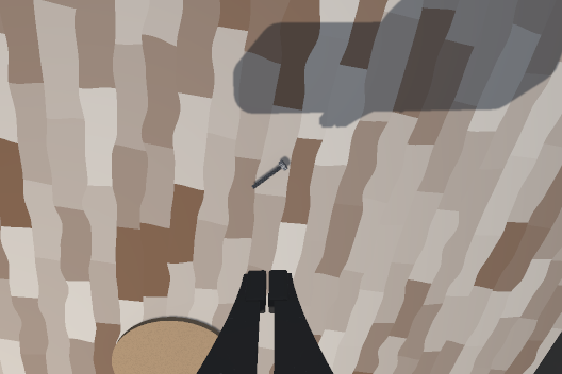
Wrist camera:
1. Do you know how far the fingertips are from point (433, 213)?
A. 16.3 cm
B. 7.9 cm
A
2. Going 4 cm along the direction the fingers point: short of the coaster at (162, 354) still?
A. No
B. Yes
B
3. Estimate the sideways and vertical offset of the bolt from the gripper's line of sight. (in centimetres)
Right: 0.1 cm, up: 0.3 cm.
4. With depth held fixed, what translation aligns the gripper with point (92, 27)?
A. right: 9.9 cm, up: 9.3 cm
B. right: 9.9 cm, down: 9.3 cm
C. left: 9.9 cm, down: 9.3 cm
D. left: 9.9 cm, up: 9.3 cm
D
